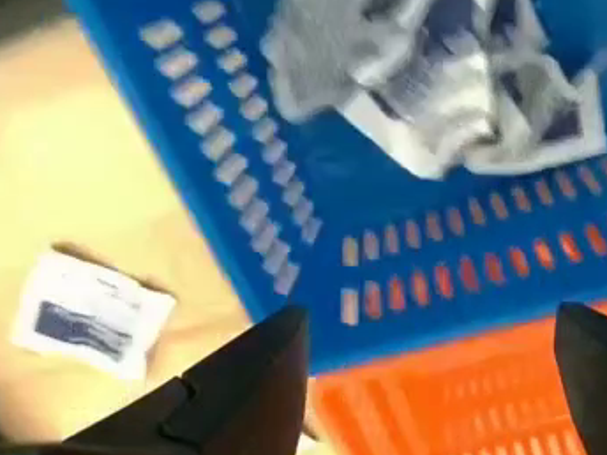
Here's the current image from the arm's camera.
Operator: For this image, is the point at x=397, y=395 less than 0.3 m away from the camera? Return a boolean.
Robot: True
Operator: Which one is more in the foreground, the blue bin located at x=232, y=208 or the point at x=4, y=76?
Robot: The closer one is the blue bin located at x=232, y=208.
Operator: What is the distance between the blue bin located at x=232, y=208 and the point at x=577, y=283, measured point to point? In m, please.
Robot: I'd say 0.087 m.
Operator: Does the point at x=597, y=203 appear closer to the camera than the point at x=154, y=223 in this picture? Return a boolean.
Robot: True
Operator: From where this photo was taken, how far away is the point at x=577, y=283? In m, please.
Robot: 0.135 m, roughly.
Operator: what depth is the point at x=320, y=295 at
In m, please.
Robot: 0.166 m.
